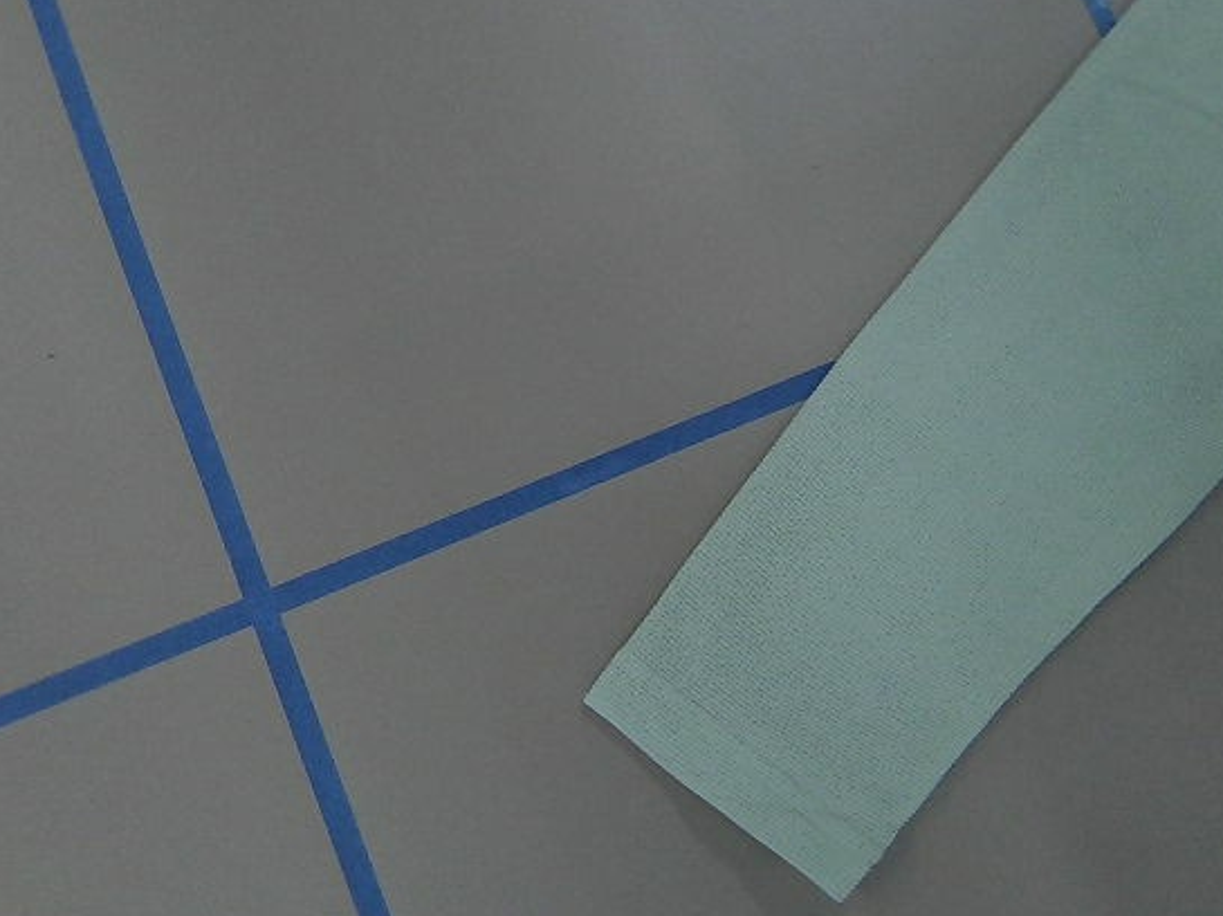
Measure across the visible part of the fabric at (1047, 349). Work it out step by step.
Real span ≈ 14.4 cm
Edges: (930, 251), (1213, 487)
Span in the image = √((1213 − 930)² + (487 − 251)²) = 368 px
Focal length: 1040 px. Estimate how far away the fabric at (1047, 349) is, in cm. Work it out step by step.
Distance from the camera = focal length × real span ÷ span in the image = 1040 × 14.4 ÷ 368 = 40.7 cm
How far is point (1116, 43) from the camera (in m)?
0.433
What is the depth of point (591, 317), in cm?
39.9
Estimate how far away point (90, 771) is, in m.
0.361
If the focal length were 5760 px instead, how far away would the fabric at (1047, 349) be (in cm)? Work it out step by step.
Distance from the camera = focal length × real span ÷ span in the image = 5760 × 14.4 ÷ 368 = 225.4 cm
